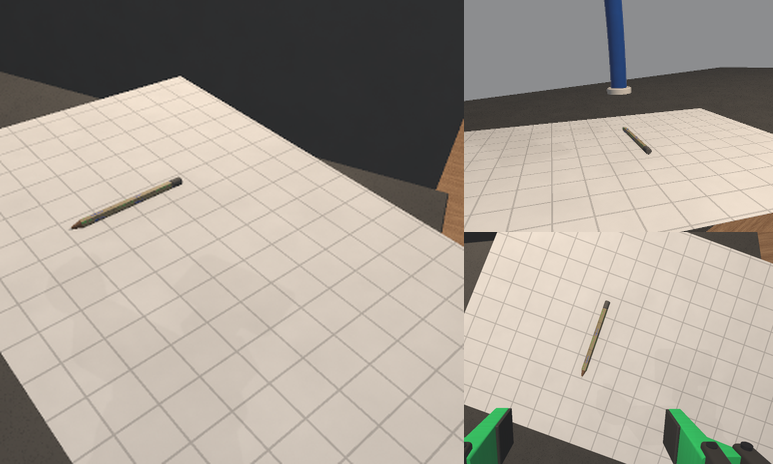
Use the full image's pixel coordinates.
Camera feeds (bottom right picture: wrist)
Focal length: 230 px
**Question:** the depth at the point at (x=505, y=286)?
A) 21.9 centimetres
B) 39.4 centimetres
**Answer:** B)

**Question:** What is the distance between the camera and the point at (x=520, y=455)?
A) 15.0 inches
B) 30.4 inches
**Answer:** A)

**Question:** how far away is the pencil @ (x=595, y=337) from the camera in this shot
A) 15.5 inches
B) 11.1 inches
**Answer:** A)

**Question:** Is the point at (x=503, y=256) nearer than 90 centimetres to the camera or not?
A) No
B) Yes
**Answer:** B)

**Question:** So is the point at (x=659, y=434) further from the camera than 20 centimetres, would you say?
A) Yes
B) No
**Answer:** A)

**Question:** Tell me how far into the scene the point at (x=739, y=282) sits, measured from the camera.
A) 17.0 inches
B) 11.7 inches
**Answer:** A)

